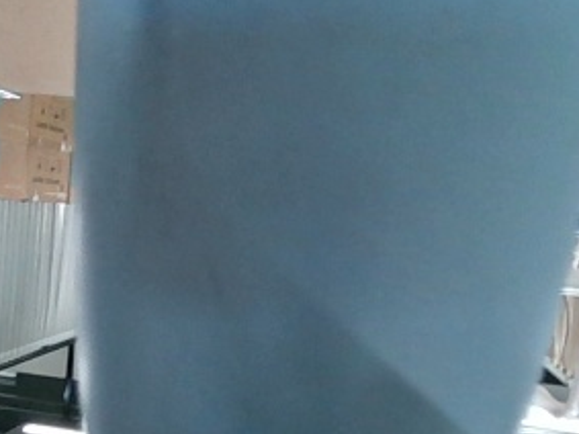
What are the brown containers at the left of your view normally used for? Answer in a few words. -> Storing and shipping goods
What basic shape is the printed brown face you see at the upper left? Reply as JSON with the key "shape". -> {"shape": "rectangular"}
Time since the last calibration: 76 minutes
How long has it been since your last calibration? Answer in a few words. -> 76 minutes
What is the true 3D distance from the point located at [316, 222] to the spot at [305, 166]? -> ~0.8 cm
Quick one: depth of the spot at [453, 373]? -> ~11.6 cm
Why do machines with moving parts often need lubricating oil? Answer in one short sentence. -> Oil reduces friction and wear between the moving parts.
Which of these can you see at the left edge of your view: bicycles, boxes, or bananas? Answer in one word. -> Boxes
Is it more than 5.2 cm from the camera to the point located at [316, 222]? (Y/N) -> Y
